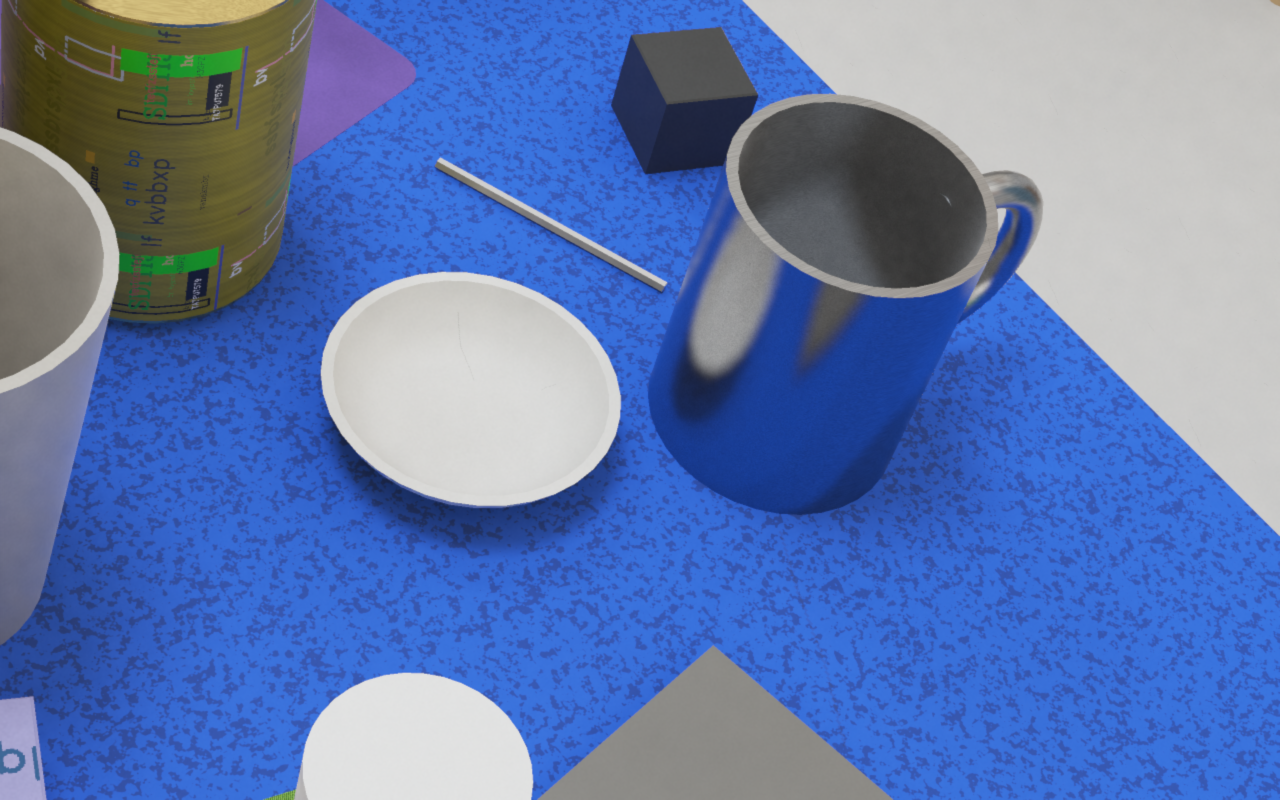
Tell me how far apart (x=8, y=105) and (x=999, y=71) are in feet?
4.79

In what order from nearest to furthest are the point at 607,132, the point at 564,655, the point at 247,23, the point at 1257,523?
1. the point at 247,23
2. the point at 564,655
3. the point at 1257,523
4. the point at 607,132

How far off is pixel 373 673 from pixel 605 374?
104mm

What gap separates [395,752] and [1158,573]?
36.2 cm

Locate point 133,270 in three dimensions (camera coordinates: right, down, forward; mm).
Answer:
(-127, -32, 574)

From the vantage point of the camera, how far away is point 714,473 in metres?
0.60

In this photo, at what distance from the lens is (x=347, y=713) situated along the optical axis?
0.30m

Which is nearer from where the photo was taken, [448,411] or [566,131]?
[448,411]

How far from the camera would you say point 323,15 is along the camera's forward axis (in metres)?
0.69

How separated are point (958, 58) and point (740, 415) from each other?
1.40m

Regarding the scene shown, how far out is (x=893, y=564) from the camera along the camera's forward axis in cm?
59.8

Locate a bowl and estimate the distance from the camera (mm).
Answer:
[470, 389], 599 mm

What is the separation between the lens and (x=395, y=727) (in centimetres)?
30.0

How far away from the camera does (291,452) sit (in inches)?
22.78

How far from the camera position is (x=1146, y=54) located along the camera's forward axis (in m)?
1.99

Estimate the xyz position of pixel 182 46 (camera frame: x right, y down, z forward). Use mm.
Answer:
(-104, -80, 519)

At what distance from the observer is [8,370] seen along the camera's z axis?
0.52 meters

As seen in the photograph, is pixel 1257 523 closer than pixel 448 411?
No
